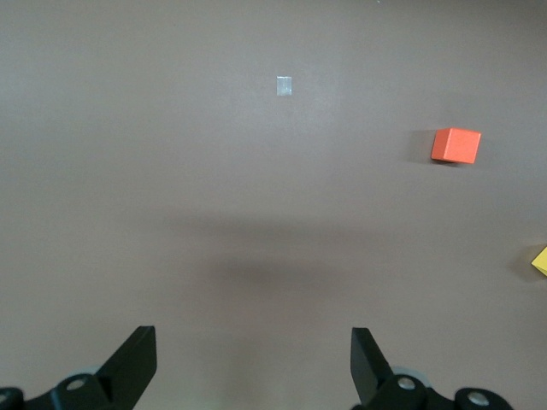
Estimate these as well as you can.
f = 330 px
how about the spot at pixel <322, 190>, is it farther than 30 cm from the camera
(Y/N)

Y

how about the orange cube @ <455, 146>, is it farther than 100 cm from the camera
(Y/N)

N

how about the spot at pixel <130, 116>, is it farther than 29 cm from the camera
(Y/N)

Y

